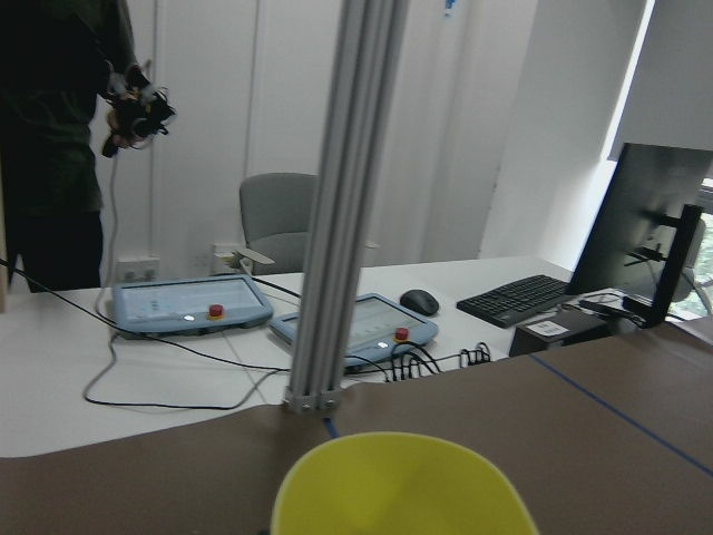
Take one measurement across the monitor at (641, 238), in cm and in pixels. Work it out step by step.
Physical size ≈ 33.7 cm
Endpoints: (621, 290), (678, 147)
Size in pixels = sqrt((678 - 621)^2 + (290 - 147)^2) = 154 px
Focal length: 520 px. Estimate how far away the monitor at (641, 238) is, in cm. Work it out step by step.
Depth = focal length * physical size / size in pixels = 520 * 33.7 / 154 = 113.8 cm
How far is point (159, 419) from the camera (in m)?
0.753
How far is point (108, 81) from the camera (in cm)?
103.1
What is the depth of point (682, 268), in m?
1.138
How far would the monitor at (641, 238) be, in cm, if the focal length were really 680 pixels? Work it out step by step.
Depth = focal length * physical size / size in pixels = 680 * 33.7 / 154 = 148.8 cm
